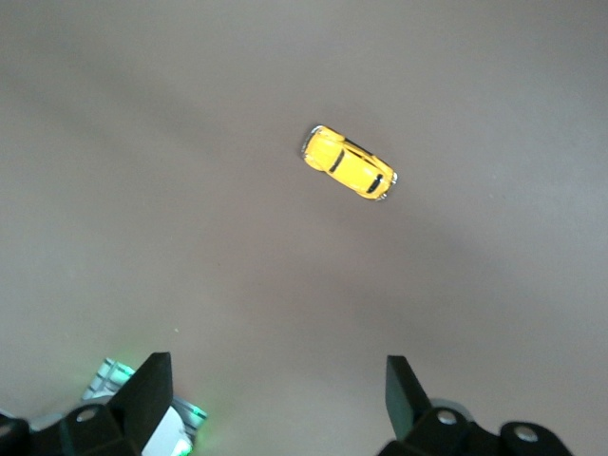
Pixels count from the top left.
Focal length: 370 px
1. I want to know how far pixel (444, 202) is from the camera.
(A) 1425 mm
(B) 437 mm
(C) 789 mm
B
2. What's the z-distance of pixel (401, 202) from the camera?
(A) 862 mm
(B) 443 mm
B
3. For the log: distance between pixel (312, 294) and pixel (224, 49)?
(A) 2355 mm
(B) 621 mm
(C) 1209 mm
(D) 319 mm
D
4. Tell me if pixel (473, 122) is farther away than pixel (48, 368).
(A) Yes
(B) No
B
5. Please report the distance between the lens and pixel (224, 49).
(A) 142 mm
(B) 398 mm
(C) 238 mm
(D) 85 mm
B
